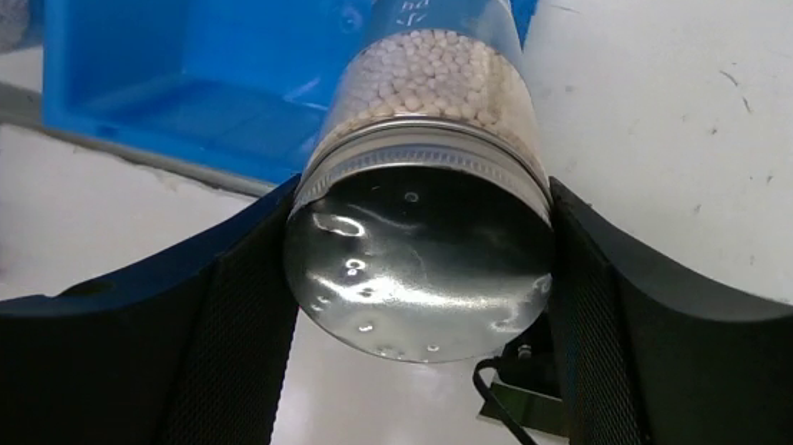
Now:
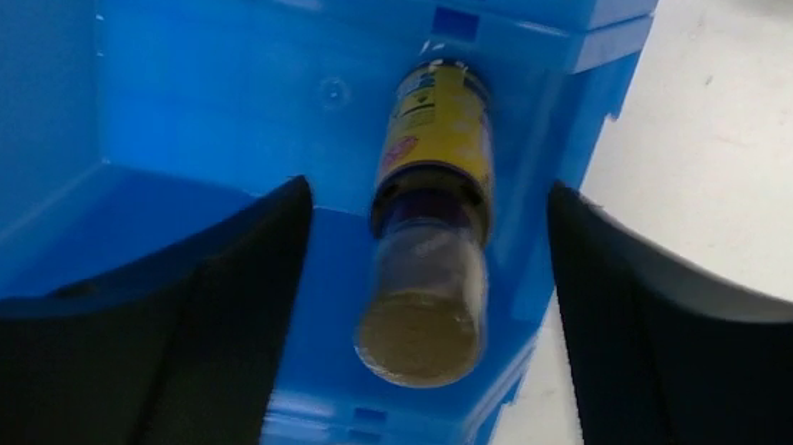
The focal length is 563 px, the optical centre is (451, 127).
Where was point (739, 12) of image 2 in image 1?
out of view
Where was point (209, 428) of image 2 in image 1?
on the gripper
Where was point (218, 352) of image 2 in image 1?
on the gripper
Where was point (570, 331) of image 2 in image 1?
on the gripper
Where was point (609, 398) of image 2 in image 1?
on the gripper
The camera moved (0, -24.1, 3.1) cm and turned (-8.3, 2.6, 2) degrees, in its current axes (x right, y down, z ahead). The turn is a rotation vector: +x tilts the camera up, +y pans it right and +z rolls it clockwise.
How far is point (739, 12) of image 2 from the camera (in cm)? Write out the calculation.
Match in image 1: out of view, so can't triangulate
Depth ≈ 24.2 cm
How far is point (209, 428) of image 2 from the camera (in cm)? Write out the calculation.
Match in image 1: it moves with the camera, so can't triangulate
Depth ≈ 8.7 cm
